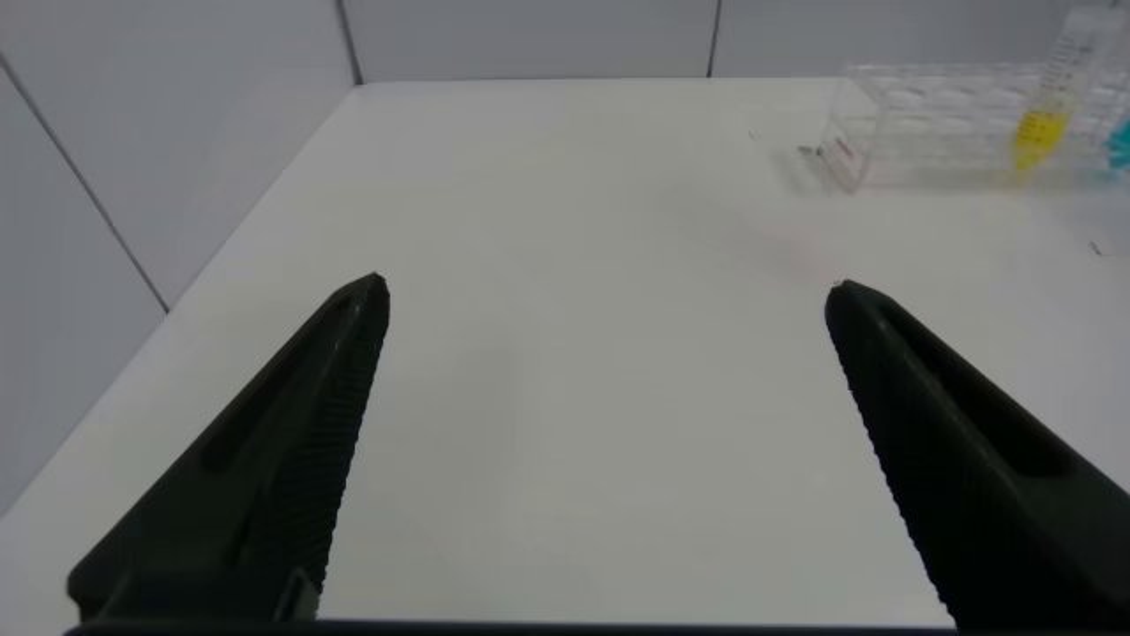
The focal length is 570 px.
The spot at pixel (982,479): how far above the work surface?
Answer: 0.165 m
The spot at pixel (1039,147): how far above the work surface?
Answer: 0.027 m
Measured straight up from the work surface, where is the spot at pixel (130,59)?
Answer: 0.126 m
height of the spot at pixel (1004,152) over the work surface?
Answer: 0.018 m
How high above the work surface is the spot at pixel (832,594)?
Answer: 0.000 m
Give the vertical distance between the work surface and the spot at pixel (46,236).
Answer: 0.080 m
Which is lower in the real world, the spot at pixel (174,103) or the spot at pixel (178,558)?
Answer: the spot at pixel (174,103)
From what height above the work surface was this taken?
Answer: 0.232 m
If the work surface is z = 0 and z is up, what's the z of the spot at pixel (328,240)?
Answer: 0.000 m
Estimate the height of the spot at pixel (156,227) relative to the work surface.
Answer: 0.043 m
